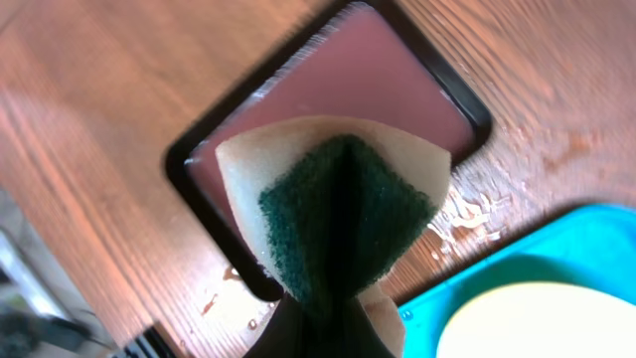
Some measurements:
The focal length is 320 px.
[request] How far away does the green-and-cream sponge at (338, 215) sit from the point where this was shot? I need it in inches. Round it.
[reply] 3
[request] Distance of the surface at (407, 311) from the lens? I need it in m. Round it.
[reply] 0.32
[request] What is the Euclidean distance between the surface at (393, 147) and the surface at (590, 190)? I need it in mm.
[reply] 314
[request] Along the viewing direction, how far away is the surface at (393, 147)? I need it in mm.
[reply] 71
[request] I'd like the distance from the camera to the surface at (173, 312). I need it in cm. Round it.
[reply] 37
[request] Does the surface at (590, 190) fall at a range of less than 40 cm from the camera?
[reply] Yes.
